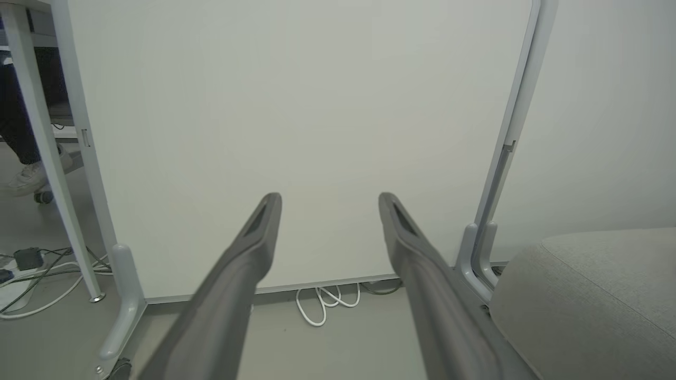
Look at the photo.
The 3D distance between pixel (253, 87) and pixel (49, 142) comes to 21 inches.
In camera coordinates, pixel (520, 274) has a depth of 21 inches.
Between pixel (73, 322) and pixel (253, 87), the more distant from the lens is pixel (73, 322).
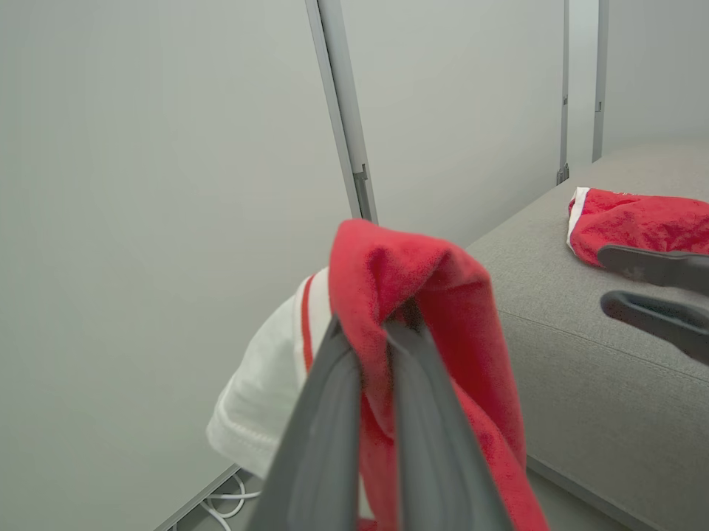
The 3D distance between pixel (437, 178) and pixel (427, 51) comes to 12 inches.
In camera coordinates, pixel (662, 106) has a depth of 43 inches.
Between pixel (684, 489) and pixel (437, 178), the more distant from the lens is pixel (437, 178).
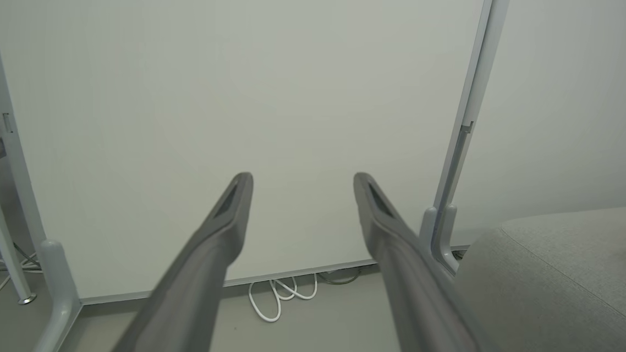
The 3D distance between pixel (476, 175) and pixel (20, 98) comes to 43 inches.
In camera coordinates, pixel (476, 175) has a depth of 32 inches.
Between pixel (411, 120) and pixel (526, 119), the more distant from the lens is pixel (526, 119).
